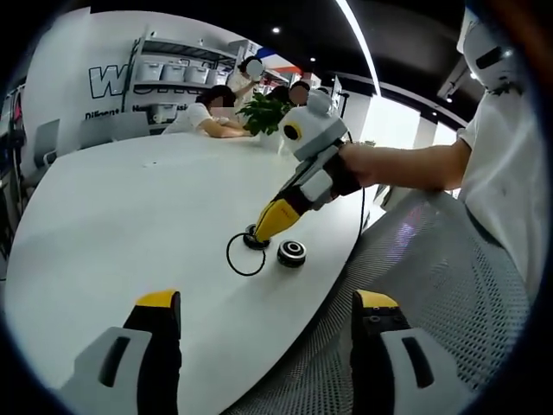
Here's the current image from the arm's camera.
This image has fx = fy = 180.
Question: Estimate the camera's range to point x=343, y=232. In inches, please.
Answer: 14.4

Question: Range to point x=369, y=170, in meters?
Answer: 0.217

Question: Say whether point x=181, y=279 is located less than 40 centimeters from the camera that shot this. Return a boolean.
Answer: True

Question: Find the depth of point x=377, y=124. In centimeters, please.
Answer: 440.6

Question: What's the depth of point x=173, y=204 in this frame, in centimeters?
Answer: 31.9

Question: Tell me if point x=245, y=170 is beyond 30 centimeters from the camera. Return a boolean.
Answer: True

